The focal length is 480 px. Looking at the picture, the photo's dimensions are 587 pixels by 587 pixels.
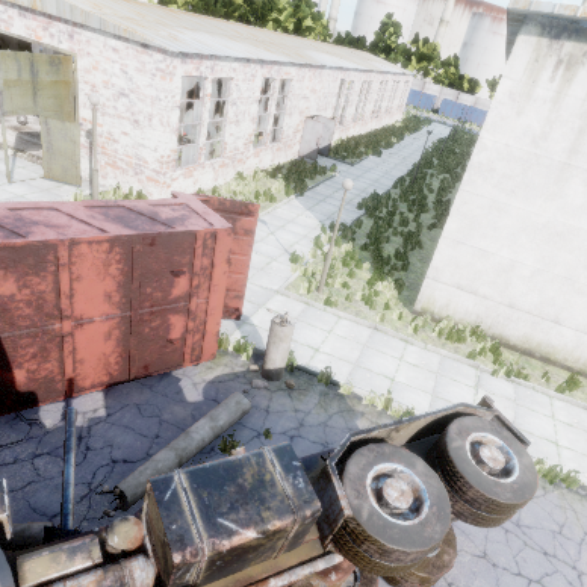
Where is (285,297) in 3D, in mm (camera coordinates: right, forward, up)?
(-193, 14031, -154)

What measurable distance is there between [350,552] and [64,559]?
8.66 ft

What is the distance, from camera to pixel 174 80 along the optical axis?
16.6m

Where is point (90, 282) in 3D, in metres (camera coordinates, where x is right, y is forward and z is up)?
(-3.25, 8.14, 0.15)

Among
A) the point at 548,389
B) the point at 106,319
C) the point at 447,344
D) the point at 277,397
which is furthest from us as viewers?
the point at 447,344

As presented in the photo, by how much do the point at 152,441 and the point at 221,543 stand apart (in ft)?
16.3

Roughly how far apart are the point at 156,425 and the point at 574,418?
9945mm

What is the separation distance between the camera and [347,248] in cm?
1803

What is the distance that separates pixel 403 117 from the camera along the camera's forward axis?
196ft

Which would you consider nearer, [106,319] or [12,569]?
[12,569]

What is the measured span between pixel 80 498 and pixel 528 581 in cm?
713

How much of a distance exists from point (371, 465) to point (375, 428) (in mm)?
492

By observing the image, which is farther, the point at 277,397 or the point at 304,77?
the point at 304,77

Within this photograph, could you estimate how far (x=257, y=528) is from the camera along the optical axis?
158 inches

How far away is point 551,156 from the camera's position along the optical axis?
1186 centimetres

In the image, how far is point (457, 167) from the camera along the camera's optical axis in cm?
3832

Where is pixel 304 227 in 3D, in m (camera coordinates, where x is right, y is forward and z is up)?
(0.52, 19.45, 2.53)

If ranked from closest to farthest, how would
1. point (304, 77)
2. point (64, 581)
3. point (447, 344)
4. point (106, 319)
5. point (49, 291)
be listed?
point (64, 581) → point (49, 291) → point (106, 319) → point (447, 344) → point (304, 77)

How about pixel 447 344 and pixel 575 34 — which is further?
pixel 447 344

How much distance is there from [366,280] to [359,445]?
10934 mm

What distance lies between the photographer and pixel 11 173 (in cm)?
1793

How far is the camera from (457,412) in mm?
6379

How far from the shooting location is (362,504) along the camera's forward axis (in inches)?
186
